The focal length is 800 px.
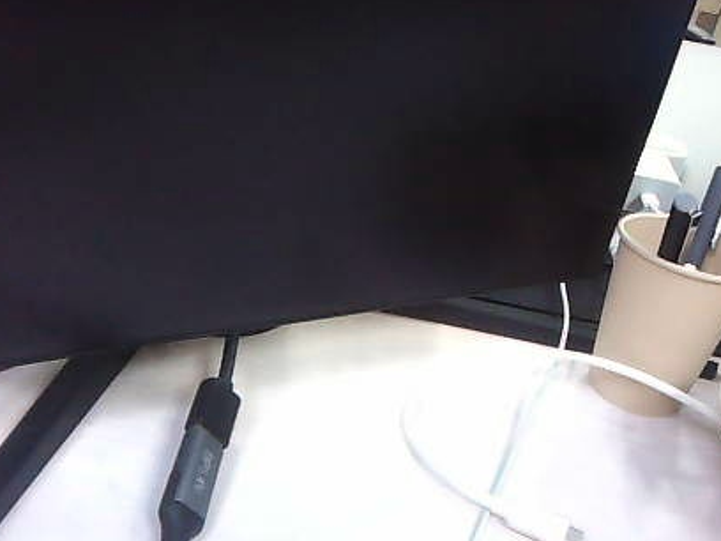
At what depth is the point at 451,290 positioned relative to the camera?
16.26 inches

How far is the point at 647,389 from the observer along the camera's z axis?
1.397ft

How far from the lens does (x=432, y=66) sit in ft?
1.090

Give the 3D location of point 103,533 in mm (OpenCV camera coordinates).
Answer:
(-96, 99, 306)

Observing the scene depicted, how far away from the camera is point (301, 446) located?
1.204ft

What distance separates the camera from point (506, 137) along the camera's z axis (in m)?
0.372

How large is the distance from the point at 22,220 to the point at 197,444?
11.0cm

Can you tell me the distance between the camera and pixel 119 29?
267mm

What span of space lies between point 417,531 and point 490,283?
14.4cm

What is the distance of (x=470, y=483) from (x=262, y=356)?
0.130 m

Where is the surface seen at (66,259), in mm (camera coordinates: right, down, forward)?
(-108, -4, 301)

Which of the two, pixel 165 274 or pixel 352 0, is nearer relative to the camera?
pixel 352 0

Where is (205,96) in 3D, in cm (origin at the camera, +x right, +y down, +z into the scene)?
(-5.6, -6.3, 29.3)

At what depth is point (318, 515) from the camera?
33.1cm

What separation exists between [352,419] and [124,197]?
0.158m

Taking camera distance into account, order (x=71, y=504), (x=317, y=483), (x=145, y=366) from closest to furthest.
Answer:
(x=71, y=504) → (x=317, y=483) → (x=145, y=366)

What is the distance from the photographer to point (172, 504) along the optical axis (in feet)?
0.985

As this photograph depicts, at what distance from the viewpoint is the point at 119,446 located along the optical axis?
0.348 metres

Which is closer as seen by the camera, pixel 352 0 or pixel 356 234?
pixel 352 0

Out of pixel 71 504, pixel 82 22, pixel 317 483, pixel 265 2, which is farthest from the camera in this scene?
pixel 317 483

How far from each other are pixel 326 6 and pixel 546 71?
118 mm

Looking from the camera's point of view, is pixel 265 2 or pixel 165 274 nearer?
pixel 265 2

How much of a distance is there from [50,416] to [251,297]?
0.325ft
